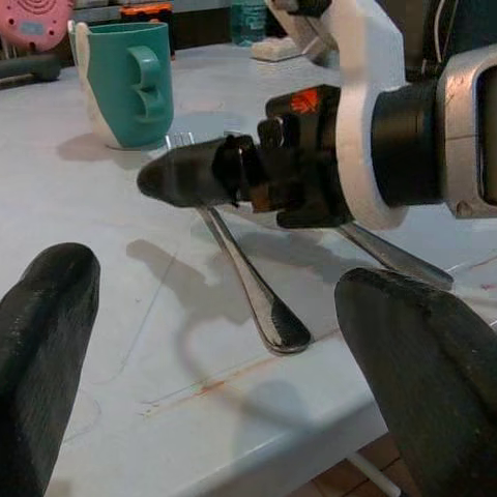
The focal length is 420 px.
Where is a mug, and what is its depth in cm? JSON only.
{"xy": [122, 59], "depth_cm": 31.7}
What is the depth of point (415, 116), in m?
0.139
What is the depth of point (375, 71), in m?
0.154
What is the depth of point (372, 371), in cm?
8.9
